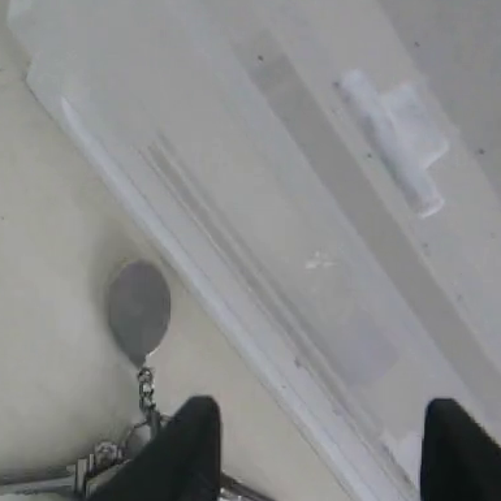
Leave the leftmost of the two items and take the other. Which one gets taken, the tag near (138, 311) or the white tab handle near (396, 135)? The white tab handle
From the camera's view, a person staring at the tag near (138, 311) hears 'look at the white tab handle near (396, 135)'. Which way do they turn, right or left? Right
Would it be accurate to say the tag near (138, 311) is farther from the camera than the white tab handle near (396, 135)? Yes
